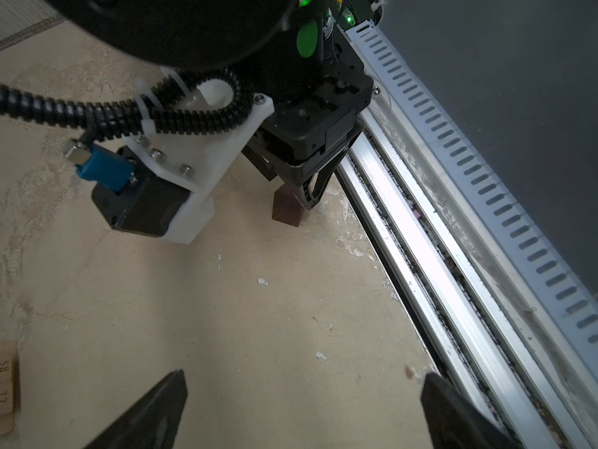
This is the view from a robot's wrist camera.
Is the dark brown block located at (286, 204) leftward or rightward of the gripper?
Left
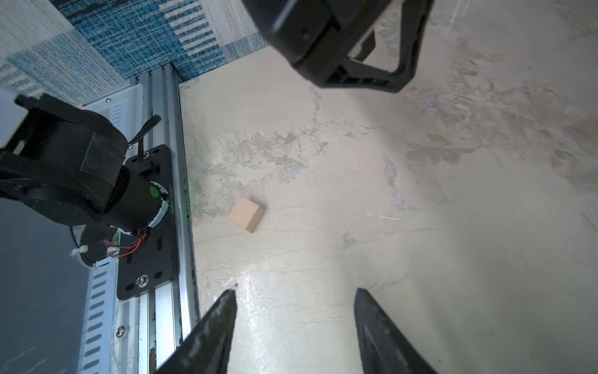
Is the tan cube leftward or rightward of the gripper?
Left
